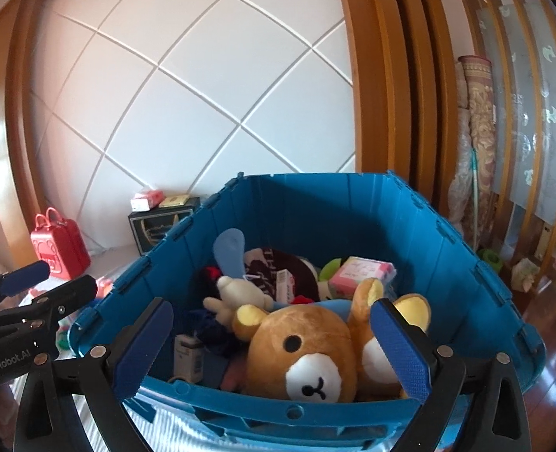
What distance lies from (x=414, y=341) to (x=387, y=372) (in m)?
0.11

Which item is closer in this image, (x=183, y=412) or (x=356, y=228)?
(x=183, y=412)

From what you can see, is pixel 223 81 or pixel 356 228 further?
pixel 223 81

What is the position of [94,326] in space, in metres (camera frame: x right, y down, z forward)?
(-0.166, 0.091, 0.157)

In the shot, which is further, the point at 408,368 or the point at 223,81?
the point at 223,81

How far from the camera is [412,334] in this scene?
0.07 metres

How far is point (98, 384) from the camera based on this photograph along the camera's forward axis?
44 mm

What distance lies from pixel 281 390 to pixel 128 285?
18.4cm

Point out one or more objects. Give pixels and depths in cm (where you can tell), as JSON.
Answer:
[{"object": "small cream plush", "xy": [238, 295], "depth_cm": 24.6}, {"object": "brown teddy bear", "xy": [304, 353], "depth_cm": 15.9}, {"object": "pink tissue pack", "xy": [362, 275]}, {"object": "light blue insole", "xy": [232, 252], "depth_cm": 34.4}]

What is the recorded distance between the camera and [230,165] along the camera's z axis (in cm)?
87.6

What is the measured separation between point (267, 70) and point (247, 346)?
0.86 meters

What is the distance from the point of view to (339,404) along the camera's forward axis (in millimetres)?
107

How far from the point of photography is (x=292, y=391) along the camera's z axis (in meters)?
0.14

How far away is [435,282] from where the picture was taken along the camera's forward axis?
10.64 inches

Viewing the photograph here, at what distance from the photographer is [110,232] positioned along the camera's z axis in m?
0.91

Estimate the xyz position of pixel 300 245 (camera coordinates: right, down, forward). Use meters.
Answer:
(0.063, 0.053, 0.660)

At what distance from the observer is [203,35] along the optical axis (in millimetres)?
650

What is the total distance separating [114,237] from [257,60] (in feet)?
3.18
